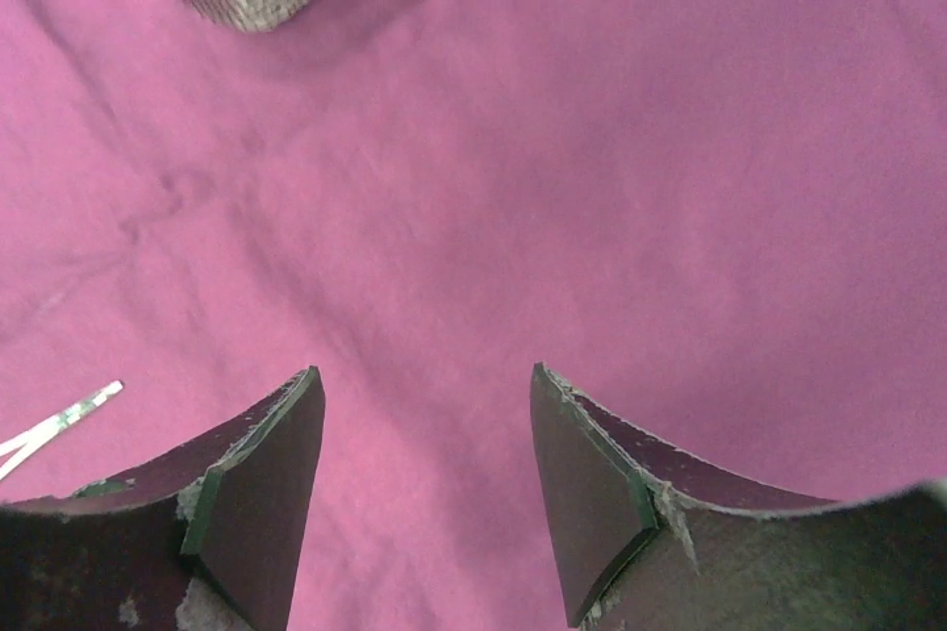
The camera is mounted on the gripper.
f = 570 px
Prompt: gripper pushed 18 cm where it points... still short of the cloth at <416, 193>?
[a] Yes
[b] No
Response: b

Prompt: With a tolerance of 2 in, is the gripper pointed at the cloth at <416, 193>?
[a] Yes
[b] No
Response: a

